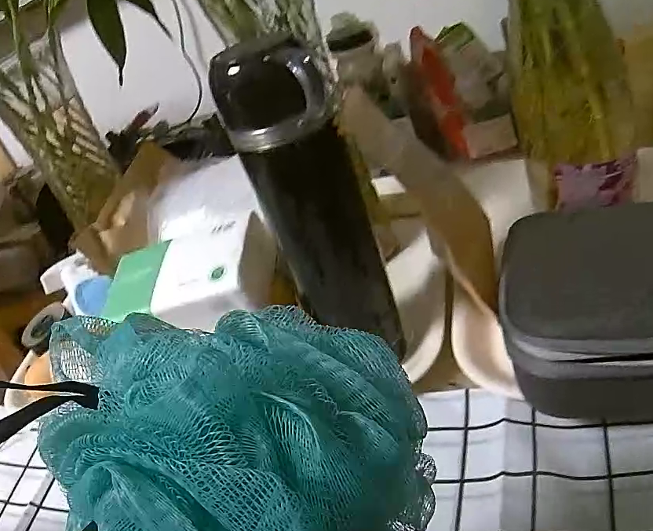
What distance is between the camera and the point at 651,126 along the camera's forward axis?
55.9 cm

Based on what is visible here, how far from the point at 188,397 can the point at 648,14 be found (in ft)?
3.15

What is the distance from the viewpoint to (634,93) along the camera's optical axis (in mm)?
562

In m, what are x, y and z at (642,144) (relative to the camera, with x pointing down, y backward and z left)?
(-0.144, -0.564, -0.340)

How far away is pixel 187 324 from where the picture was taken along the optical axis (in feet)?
1.44

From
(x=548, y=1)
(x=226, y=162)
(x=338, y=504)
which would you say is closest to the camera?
(x=338, y=504)

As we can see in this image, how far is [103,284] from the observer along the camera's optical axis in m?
0.58

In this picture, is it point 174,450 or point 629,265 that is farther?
point 629,265

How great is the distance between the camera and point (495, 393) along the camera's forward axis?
371 millimetres

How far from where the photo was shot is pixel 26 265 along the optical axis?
0.94m

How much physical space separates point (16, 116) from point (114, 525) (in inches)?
21.51

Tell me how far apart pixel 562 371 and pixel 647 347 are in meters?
0.05

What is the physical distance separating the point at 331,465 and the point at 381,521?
0.01m

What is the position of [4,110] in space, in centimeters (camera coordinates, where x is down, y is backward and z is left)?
(-17.0, -51.6, 31.1)

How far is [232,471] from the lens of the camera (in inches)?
3.57

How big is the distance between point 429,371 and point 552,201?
0.614 ft

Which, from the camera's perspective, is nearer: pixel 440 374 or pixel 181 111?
pixel 440 374

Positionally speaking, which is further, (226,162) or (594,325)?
(226,162)

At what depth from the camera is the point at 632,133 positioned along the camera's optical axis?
1.435 ft

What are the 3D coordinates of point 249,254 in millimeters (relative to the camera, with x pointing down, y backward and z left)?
(-8, -441, 57)

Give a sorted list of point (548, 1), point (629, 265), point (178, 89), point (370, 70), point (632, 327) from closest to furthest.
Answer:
point (632, 327), point (629, 265), point (548, 1), point (370, 70), point (178, 89)

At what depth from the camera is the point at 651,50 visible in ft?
1.83

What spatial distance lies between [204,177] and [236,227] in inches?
6.00
